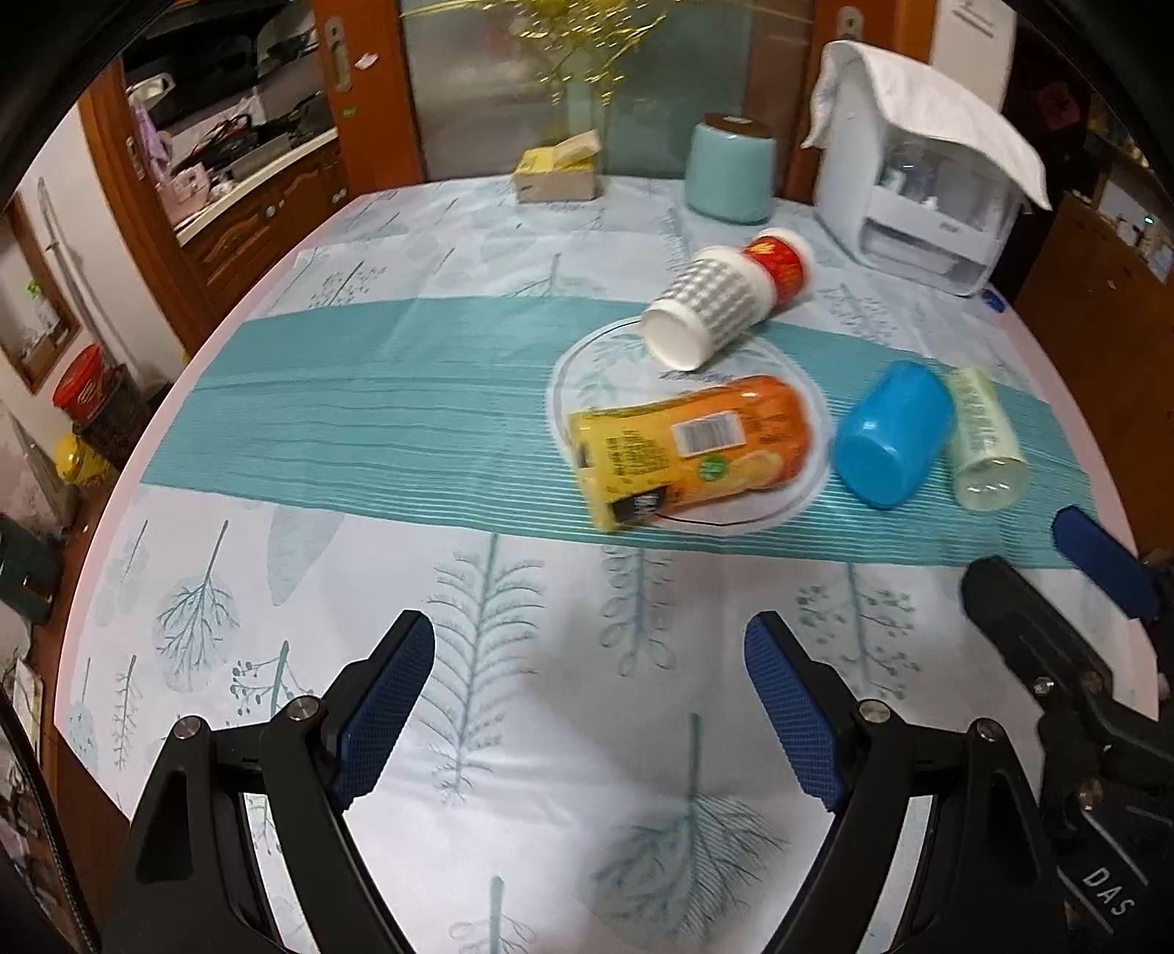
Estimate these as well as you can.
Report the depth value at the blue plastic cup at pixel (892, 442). ~21.8 centimetres
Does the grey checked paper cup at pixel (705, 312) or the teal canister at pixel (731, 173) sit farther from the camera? the teal canister
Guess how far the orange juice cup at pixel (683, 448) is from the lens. ~21.2 centimetres
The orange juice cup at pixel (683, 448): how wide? ~5.5 centimetres
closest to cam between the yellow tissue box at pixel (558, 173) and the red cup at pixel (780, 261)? the red cup
